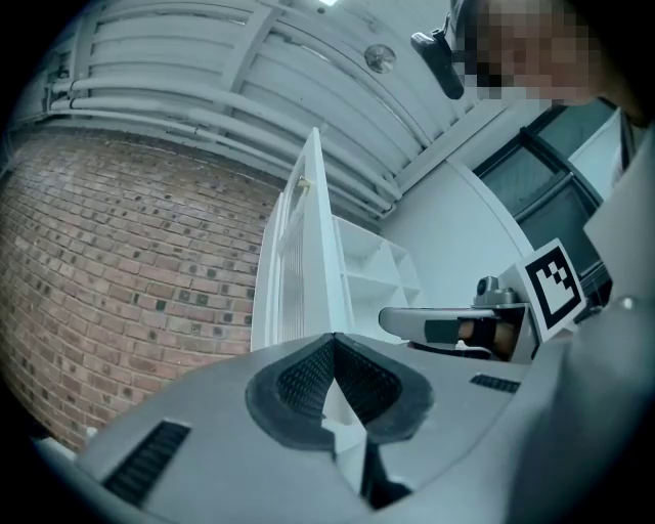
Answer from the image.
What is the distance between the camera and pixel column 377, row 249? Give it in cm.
Close to 97.7 cm.

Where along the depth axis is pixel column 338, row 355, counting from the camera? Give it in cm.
Its depth is about 9.7 cm.

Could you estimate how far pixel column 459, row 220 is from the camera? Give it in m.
Looks like 1.030 m.

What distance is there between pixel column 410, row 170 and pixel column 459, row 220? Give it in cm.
74.2 cm or so.

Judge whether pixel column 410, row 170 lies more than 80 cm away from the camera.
Yes

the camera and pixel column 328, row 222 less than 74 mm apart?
No

